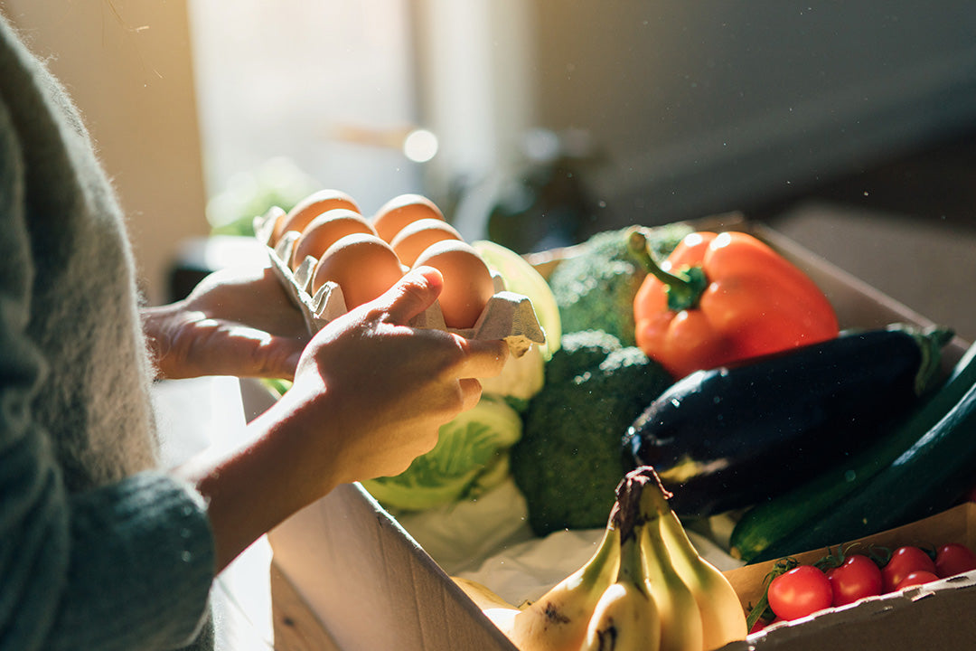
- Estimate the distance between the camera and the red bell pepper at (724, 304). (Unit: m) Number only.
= 0.743
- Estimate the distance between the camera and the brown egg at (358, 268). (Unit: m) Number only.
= 0.602
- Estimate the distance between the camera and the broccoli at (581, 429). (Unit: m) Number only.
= 0.716
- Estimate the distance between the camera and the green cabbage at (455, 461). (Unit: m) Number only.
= 0.714
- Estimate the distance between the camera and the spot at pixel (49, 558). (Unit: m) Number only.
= 0.436
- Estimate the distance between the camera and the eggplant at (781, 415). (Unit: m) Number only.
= 0.688
